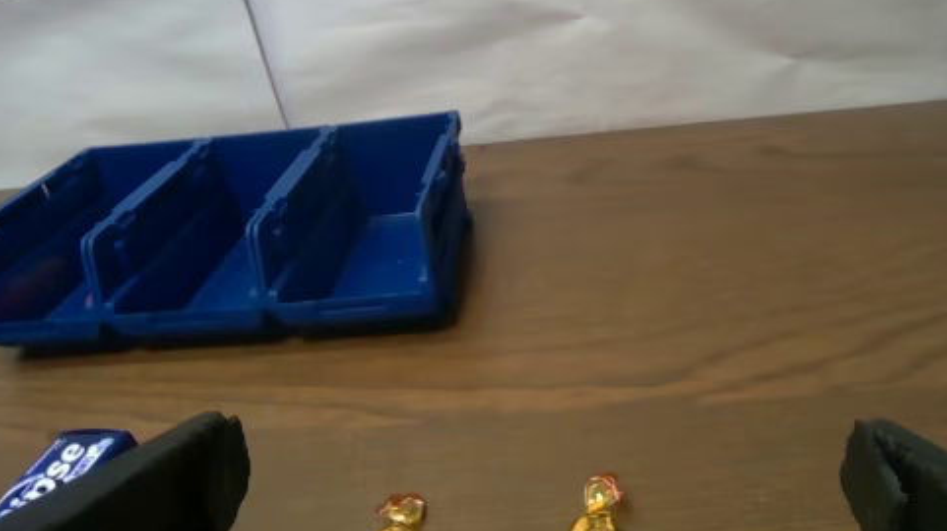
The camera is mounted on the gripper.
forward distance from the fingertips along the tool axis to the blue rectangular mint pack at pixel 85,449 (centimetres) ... 14.0
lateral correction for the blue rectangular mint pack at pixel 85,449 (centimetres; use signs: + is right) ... -22.5
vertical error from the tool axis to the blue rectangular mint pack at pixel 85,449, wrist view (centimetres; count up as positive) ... -16.6
